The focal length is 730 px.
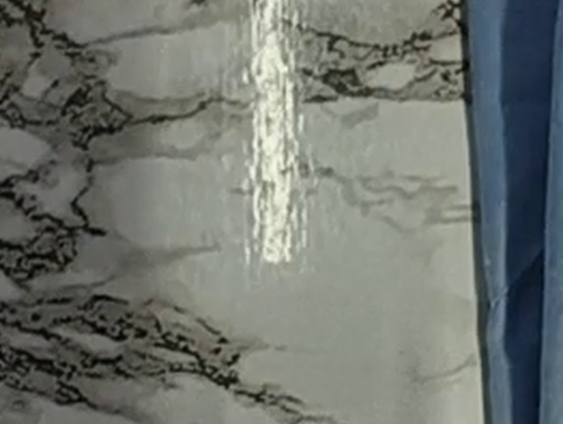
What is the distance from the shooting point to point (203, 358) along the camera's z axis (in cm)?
13.7

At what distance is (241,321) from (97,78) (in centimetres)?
5.2

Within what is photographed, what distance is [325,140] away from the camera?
0.447 feet

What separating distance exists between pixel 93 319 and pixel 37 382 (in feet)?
0.056

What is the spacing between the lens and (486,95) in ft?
0.454

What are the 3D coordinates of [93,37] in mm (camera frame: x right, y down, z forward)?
(-35, -31, 128)

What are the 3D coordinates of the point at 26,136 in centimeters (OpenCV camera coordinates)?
(-4.7, -1.3, 12.8)

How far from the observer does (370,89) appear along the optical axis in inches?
5.37

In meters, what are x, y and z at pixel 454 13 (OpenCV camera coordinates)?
(0.034, -0.039, 0.137)

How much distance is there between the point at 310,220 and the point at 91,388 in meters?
0.053

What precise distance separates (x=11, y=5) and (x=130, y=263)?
52mm

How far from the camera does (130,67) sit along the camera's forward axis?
12.9cm

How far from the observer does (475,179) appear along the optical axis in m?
0.142

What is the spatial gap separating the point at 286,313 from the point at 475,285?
3.9cm

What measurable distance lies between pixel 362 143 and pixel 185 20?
0.133 ft

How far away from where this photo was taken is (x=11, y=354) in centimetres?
13.2

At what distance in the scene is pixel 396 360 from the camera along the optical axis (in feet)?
0.470

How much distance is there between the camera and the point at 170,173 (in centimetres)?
13.3
